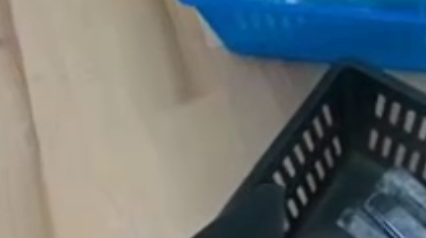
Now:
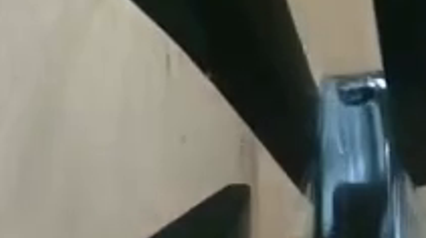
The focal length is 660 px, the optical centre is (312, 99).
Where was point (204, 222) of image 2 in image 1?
on the gripper
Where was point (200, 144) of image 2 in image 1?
out of view
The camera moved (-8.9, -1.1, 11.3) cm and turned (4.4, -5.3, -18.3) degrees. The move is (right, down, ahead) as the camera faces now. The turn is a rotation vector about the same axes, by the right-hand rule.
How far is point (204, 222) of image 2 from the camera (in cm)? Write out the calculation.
Same point in image 1: it moves with the camera, so can't triangulate
Depth by eye ≈ 8.8 cm
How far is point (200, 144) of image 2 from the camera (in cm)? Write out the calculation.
Same point in image 1: out of view, so can't triangulate
Depth by eye ≈ 21.2 cm
